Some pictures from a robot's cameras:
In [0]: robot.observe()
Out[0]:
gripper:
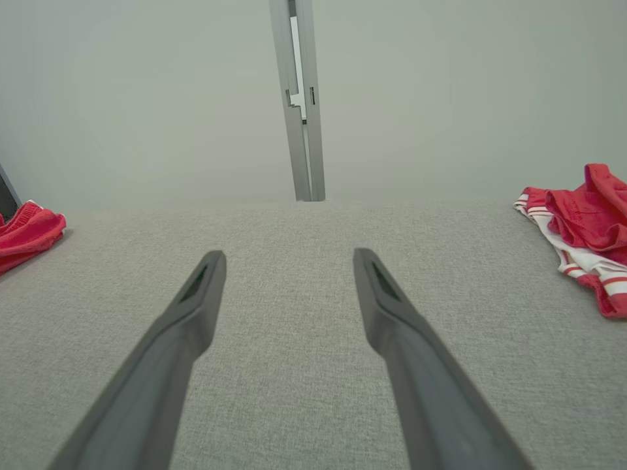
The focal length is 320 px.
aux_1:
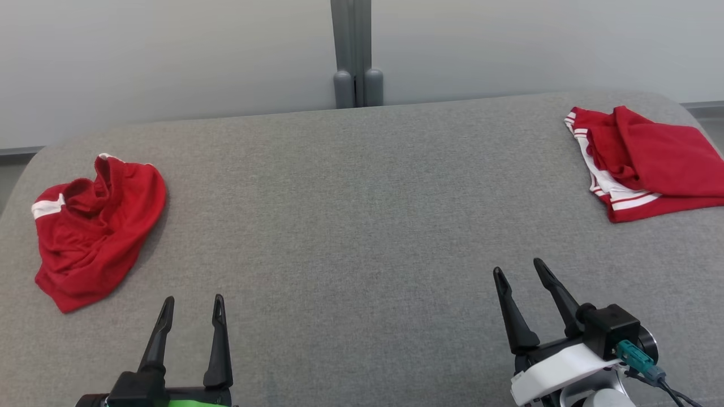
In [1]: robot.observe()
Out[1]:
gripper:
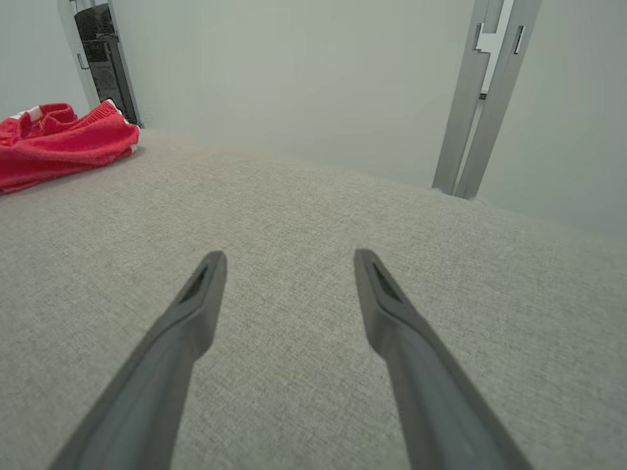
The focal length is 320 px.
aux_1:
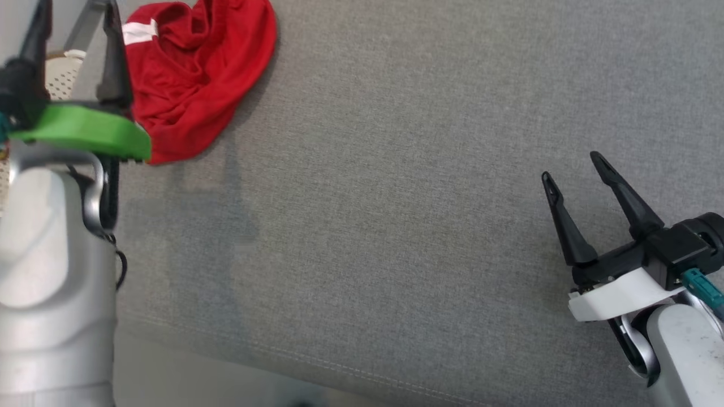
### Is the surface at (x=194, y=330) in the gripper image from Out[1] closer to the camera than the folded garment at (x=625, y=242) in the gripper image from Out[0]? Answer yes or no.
yes

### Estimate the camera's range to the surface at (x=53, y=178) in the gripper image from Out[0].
~93.7 centimetres

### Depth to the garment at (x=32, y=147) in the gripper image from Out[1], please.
~29.5 centimetres

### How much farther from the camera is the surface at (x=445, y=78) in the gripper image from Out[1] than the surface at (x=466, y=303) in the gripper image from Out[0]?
26.2 centimetres

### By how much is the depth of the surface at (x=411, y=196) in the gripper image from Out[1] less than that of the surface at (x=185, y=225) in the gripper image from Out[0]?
14.2 centimetres

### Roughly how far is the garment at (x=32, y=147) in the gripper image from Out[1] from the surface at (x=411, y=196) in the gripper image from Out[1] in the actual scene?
~38.3 centimetres

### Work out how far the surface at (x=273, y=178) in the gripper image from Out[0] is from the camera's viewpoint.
~81.7 centimetres

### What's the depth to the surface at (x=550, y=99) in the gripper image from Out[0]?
~64.2 centimetres

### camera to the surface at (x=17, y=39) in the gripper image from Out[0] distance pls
~72.4 centimetres

